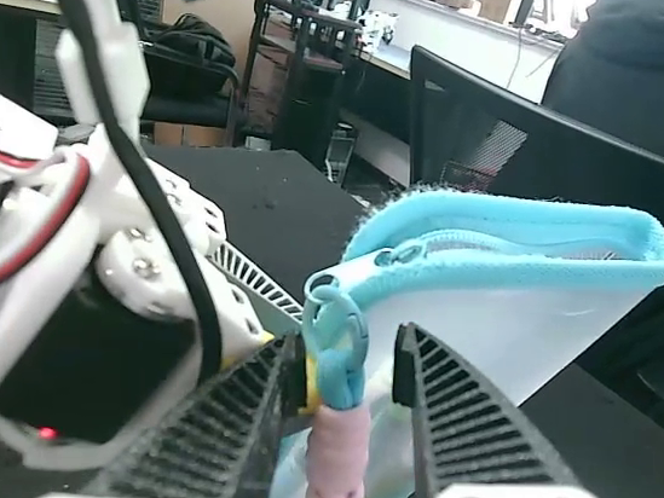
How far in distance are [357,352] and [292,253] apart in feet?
1.18

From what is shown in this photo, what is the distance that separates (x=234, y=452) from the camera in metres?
0.09

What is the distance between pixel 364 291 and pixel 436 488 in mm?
72

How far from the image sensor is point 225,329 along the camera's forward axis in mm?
120

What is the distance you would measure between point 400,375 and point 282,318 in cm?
7.2

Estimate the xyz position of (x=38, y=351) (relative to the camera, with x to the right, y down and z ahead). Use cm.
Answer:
(-5.8, 2.0, 11.0)

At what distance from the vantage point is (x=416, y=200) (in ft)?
0.55

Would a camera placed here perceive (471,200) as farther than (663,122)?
No

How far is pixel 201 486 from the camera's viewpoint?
84 mm

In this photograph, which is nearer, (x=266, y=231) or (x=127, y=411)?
(x=127, y=411)

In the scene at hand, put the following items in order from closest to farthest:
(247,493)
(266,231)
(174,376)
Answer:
(247,493) < (174,376) < (266,231)

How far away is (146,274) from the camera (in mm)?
116

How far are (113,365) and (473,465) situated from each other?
0.07 meters

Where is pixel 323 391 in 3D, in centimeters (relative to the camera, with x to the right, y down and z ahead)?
(-0.2, 3.6, 14.0)

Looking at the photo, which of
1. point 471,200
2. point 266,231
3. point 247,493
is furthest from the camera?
point 266,231

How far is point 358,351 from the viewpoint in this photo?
0.14m

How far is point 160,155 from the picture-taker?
612mm

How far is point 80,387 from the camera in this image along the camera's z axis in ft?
0.38

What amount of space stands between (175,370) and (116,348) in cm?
1.3

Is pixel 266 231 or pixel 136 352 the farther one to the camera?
pixel 266 231

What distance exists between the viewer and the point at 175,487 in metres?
0.08

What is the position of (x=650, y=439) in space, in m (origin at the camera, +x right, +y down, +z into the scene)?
(0.238, 0.142, 0.406)

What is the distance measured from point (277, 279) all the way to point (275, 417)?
0.34 m
